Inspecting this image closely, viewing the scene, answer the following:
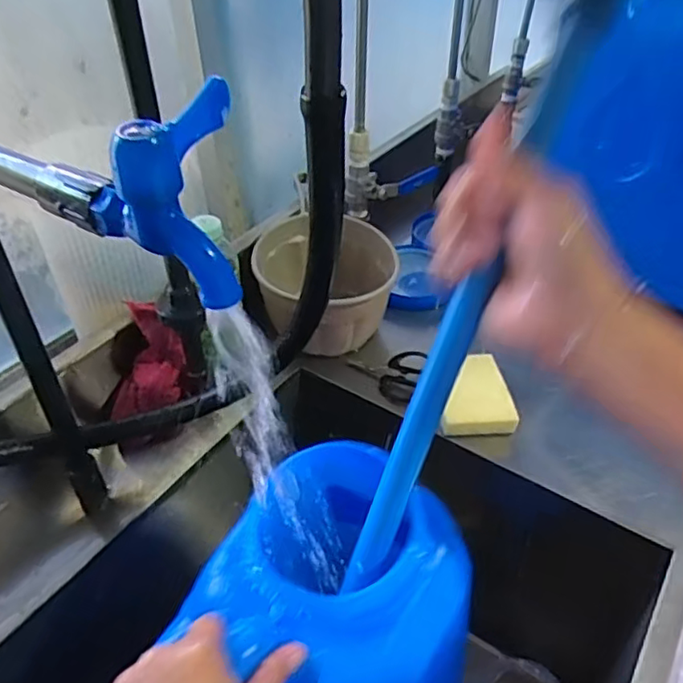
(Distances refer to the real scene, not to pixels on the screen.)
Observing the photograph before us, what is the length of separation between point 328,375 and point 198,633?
0.407m

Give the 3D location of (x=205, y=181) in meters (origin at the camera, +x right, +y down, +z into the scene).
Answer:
(-0.182, -0.215, 0.822)

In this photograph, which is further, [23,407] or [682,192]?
[682,192]

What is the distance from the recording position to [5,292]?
0.441m

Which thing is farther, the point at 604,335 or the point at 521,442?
the point at 521,442

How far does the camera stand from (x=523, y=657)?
785 mm

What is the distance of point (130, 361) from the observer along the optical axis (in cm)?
66.3

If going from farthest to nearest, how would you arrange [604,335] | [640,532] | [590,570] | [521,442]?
[590,570]
[521,442]
[640,532]
[604,335]

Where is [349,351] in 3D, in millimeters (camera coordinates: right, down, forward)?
(10, 12, 764)

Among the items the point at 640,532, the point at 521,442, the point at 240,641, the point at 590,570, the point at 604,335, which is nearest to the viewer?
the point at 604,335

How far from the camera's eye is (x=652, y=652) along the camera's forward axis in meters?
0.484

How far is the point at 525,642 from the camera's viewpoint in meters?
0.780

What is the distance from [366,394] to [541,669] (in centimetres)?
42.2

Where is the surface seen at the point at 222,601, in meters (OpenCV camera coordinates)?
(-0.079, 0.171, 0.404)

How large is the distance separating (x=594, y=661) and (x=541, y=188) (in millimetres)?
666

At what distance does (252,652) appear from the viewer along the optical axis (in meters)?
0.354

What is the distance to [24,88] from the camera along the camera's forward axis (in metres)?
0.612

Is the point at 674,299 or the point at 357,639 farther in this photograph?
the point at 674,299

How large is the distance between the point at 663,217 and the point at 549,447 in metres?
0.304

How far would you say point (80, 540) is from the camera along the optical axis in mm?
614

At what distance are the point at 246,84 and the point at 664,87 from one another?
0.498 m

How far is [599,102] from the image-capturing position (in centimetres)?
68.5

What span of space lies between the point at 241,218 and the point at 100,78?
249 mm
